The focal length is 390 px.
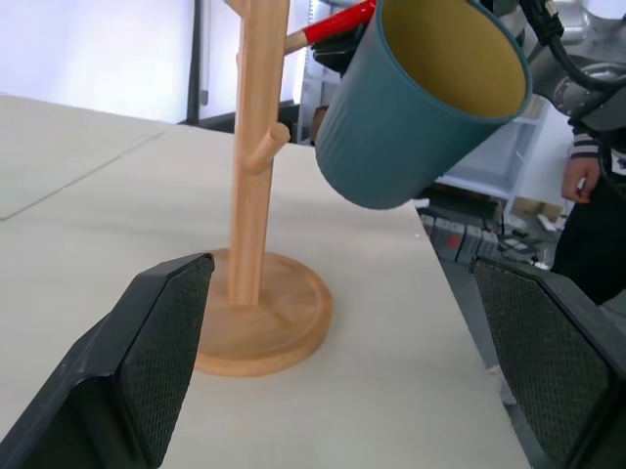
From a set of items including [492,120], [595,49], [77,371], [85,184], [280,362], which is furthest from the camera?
[85,184]

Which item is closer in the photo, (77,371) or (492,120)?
(77,371)

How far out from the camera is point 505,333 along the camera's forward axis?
0.283 ft

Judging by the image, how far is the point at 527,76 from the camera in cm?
19.3

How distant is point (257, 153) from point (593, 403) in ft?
0.584

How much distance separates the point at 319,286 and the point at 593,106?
257mm

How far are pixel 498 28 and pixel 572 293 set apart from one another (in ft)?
0.607

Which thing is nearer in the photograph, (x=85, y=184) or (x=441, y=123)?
(x=441, y=123)

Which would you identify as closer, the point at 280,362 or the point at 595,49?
the point at 280,362

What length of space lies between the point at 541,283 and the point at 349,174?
0.167 m

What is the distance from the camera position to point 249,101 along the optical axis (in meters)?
0.213

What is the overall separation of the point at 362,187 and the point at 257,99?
80mm

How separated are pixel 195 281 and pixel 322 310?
204mm

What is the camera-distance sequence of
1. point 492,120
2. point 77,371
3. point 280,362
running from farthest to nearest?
point 280,362 → point 492,120 → point 77,371

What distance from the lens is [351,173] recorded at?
9.18 inches

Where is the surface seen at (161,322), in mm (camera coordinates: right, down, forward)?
(-28, 16, 71)

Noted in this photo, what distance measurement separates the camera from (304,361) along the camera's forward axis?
25.3 cm

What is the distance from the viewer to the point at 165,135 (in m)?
0.655

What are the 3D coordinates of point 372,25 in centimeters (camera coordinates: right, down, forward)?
(2.8, -10.0, 18.2)

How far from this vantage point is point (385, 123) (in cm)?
19.3

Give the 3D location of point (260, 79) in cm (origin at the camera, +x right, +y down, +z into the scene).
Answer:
(-2.8, -8.5, 20.9)

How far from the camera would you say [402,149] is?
0.658ft

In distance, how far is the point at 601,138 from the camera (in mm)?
327
